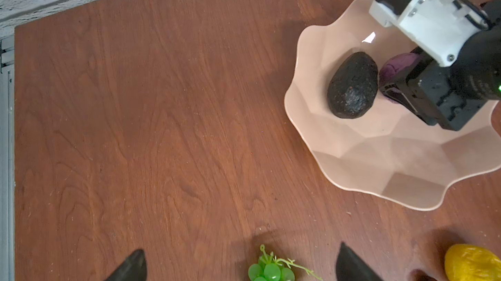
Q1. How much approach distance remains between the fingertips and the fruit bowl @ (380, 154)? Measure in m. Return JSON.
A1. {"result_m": 0.196}

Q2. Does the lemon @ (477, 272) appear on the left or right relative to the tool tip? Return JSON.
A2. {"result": "right"}

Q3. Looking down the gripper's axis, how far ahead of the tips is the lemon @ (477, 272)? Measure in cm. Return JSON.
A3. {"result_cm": 8.9}

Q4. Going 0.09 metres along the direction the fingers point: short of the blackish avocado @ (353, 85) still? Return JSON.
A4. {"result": true}

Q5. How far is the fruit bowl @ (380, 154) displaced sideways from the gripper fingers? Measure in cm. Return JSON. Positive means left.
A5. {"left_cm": -18.6}

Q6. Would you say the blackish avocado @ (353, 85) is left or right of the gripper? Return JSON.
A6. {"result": "right"}

